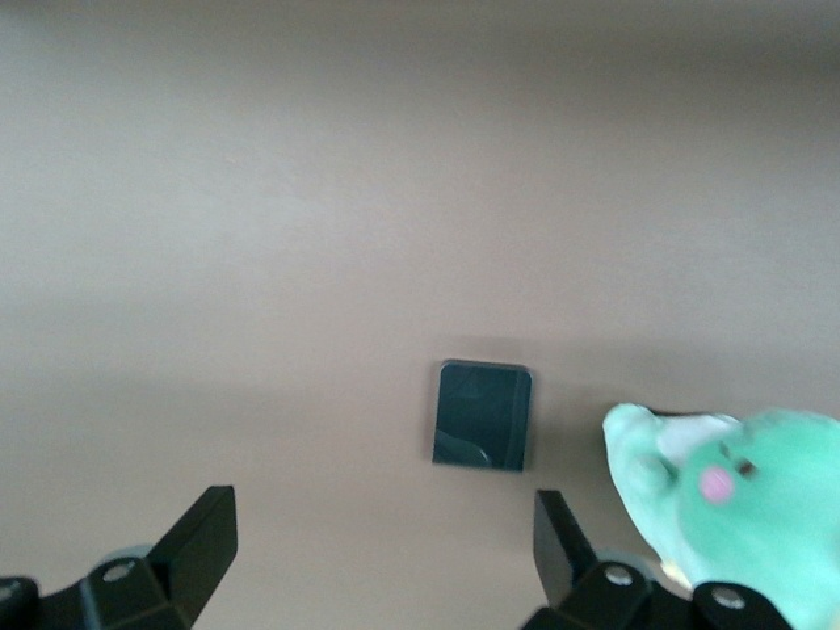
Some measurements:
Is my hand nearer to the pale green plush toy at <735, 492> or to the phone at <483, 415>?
the pale green plush toy
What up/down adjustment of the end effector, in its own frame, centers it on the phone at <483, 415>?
down by 0.046 m
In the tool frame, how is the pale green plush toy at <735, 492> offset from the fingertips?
right by 0.165 m, then down by 0.036 m, then forward by 0.078 m
